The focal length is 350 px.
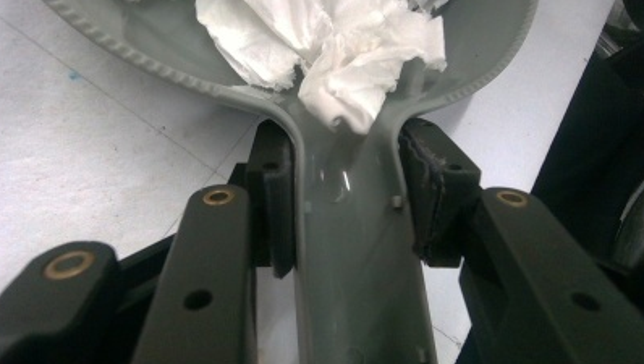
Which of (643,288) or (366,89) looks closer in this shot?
(643,288)

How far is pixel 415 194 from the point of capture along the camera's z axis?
88 millimetres

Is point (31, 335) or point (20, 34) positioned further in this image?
point (20, 34)

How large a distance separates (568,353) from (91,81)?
0.428 feet

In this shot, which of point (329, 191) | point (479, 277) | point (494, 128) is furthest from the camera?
point (494, 128)

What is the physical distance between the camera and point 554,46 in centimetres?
16.6

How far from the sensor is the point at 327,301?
8.4 cm

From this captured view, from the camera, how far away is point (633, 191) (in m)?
0.263

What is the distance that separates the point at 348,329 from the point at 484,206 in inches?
1.62

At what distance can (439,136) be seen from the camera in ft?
0.310

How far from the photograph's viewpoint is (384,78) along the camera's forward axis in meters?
0.101

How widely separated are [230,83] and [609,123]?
339 millimetres

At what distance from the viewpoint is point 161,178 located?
10.8 centimetres

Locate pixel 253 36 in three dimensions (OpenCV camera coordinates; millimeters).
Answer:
(-21, -44, 105)

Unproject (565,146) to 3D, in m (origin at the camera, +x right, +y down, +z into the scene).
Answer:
(0.204, -0.030, 0.292)

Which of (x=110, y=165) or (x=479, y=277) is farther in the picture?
(x=110, y=165)

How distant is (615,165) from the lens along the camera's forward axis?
0.283m

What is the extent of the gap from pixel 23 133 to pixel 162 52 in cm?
4.7

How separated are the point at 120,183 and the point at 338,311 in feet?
0.242

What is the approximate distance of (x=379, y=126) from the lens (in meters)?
0.100

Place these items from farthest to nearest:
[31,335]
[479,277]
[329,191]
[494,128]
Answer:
[494,128] > [329,191] > [479,277] > [31,335]

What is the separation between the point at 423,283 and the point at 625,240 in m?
0.259

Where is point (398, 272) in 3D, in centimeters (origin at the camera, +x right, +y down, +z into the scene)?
(1.9, 2.2, 8.6)
